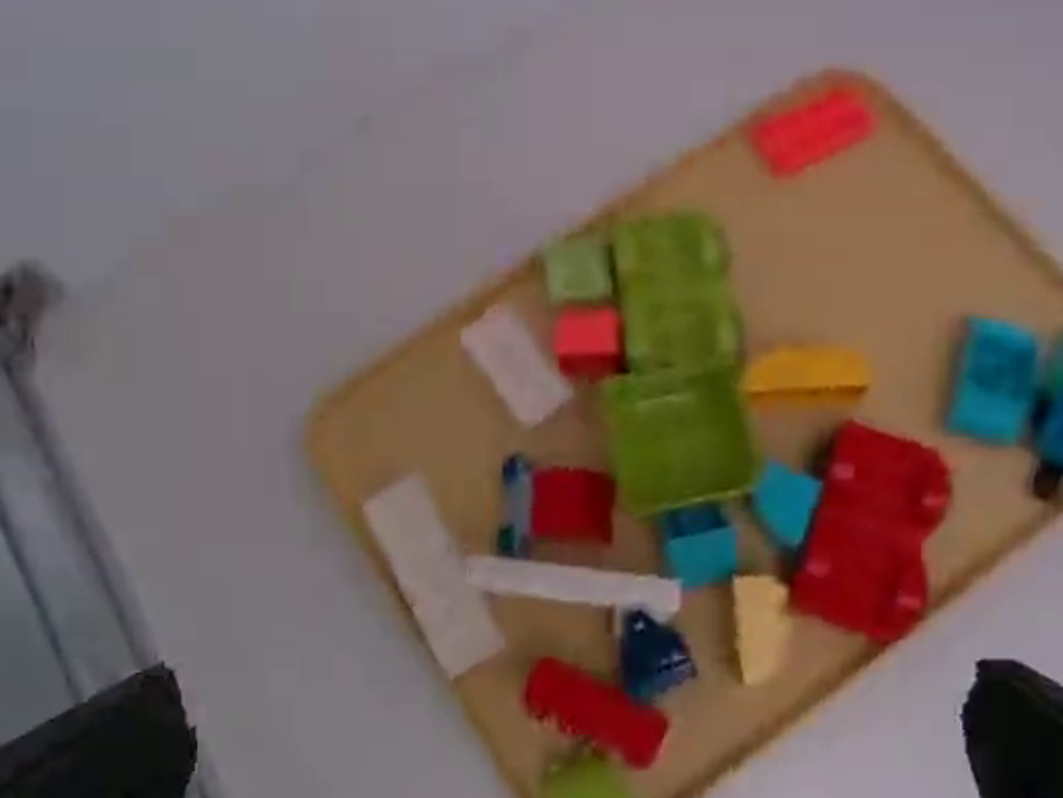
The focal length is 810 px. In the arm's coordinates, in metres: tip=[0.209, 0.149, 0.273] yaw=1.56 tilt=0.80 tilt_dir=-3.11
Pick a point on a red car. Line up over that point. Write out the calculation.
Red car: at (868, 535)
Going straight down, the gripper lands at: (609, 707)
Error right in the picture ≈ 0.122 m
Error up in the picture ≈ 0.074 m
Picture right, in the arm's axes = (cos(yaw), sin(yaw)) = (cos(1.56), sin(1.56)) = (0.011, 1.000)
Picture up, in the arm's axes = (-sin(yaw), cos(yaw)) = (-1.000, 0.011)
Move = error right × picture right + error up × picture up = 0.122 × (0.011, 1.000) + 0.074 × (-1.000, 0.011) = (-0.073, 0.123) m
Goal = tip + move = (0.209, 0.149) + (-0.073, 0.123) = (0.136, 0.272) m
Length of the move = √((-0.073)² + 0.123²) = 0.143 m
Already lined up (within 0.02 m)? 0.143 ≥ 0.02, so no
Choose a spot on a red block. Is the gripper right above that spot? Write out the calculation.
Red block: at (599, 710)
Going straight down, the gripper lands at: (609, 707)
Error right in the picture ≈ -0.005 m
Error up in the picture ≈ -0.002 m
Picture right, in the arm's axes = (cos(yaw), sin(yaw)) = (cos(1.56), sin(1.56)) = (0.011, 1.000)
Picture up, in the arm's axes = (-sin(yaw), cos(yaw)) = (-1.000, 0.011)
Move = error right × picture right + error up × picture up = -0.005 × (0.011, 1.000) + (-0.002) × (-1.000, 0.011) = (0.002, -0.005) m
Goal = tip + move = (0.209, 0.149) + (0.002, -0.005) = (0.211, 0.144) m
Length of the move = √(0.002² + (-0.005)²) = 0.005 m
Lined up (within 0.02 m)? 0.005 < 0.02, so yes
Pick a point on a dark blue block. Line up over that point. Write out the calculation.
Dark blue block: at (656, 659)
Going straight down, the gripper lands at: (609, 707)
Error right in the picture ≈ 0.021 m
Error up in the picture ≈ 0.019 m
Picture right, in the arm's axes = (cos(yaw), sin(yaw)) = (cos(1.56), sin(1.56)) = (0.011, 1.000)
Picture up, in the arm's axes = (-sin(yaw), cos(yaw)) = (-1.000, 0.011)
Move = error right × picture right + error up × picture up = 0.021 × (0.011, 1.000) + 0.019 × (-1.000, 0.011) = (-0.019, 0.021) m
Goal = tip + move = (0.209, 0.149) + (-0.019, 0.021) = (0.190, 0.170) m
Length of the move = √((-0.019)² + 0.021²) = 0.028 m
Already lined up (within 0.02 m)? 0.028 ≥ 0.02, so no
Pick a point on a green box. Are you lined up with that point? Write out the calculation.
Green box: at (681, 443)
Going straight down, the gripper lands at: (609, 707)
Error right in the picture ≈ 0.036 m
Error up in the picture ≈ 0.117 m
Picture right, in the arm's axes = (cos(yaw), sin(yaw)) = (cos(1.56), sin(1.56)) = (0.011, 1.000)
Picture up, in the arm's axes = (-sin(yaw), cos(yaw)) = (-1.000, 0.011)
Move = error right × picture right + error up × picture up = 0.036 × (0.011, 1.000) + 0.117 × (-1.000, 0.011) = (-0.117, 0.037) m
Goal = tip + move = (0.209, 0.149) + (-0.117, 0.037) = (0.092, 0.186) m
Length of the move = √((-0.117)² + 0.037²) = 0.123 m
Lined up (within 0.02 m)? 0.123 ≥ 0.02, so no
